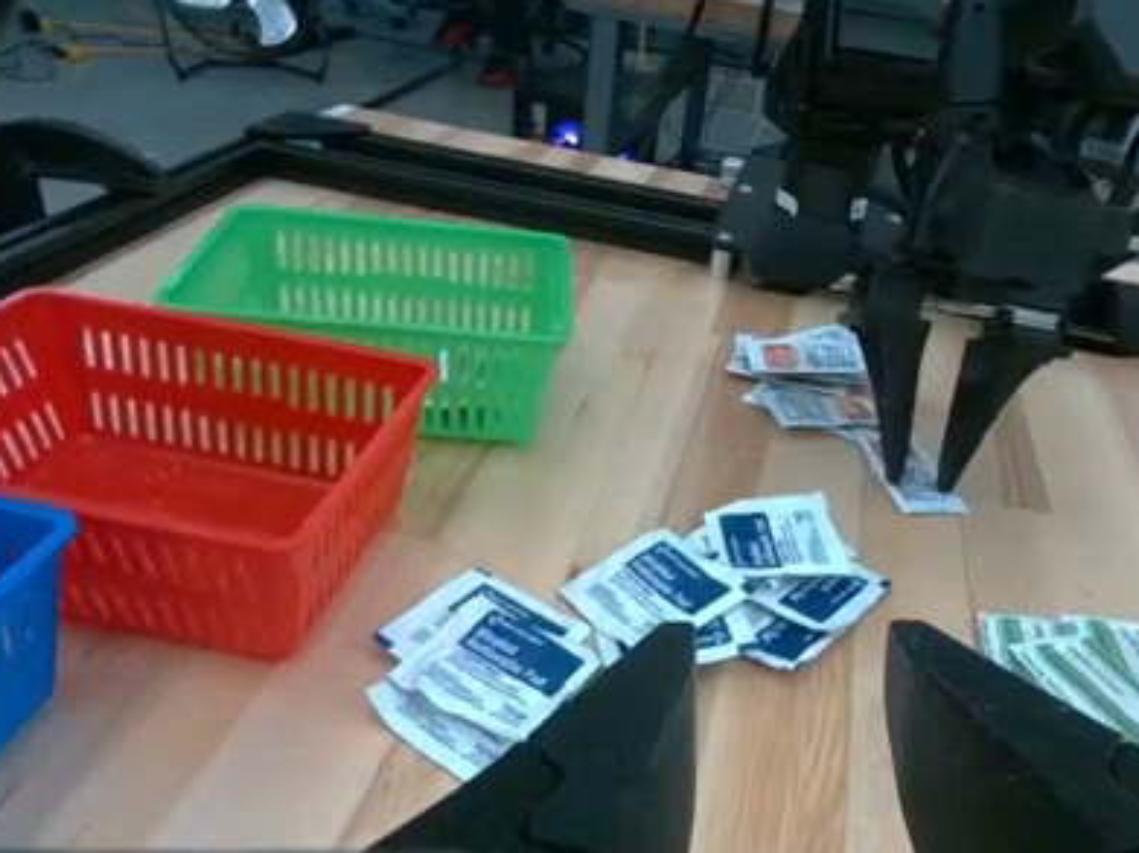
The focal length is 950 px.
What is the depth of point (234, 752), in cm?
25.9
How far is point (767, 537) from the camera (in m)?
0.365
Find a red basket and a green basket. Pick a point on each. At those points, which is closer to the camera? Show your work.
Red basket: pixel (211, 435), depth ≈ 35.5 cm
Green basket: pixel (444, 292), depth ≈ 45.7 cm
Compare the depths: 35.5 < 45.7
Answer: red basket
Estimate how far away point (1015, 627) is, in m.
0.350
